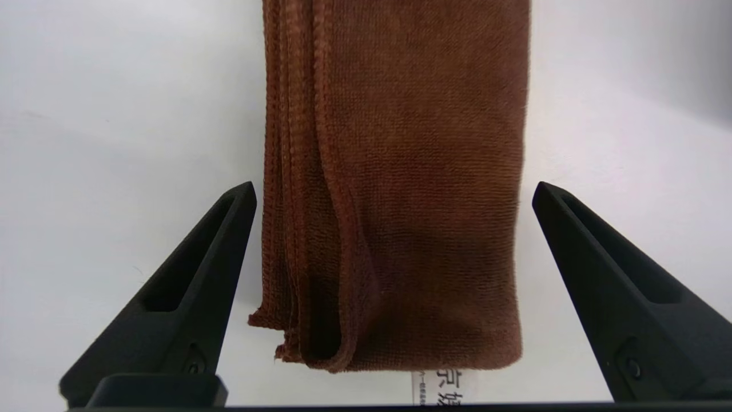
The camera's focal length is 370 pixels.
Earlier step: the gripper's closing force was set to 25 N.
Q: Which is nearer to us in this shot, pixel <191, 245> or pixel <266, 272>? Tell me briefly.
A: Should be pixel <191, 245>.
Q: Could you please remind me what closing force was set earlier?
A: It was set to 25 N.
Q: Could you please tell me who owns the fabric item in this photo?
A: I'm sorry, but I can't tell who owns it from the photo.
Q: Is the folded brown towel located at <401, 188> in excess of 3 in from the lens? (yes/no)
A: yes
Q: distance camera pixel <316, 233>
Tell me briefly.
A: Around 5.0 in.
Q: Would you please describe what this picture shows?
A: A folded reddish-brown cloth lies on a white surface between two black gripper fingers, with part of a printed label bearing dark characters visible at its lower edge.
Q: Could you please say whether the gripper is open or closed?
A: The gripper is open, with its two fingers well apart.
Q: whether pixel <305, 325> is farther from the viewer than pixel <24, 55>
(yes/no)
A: no
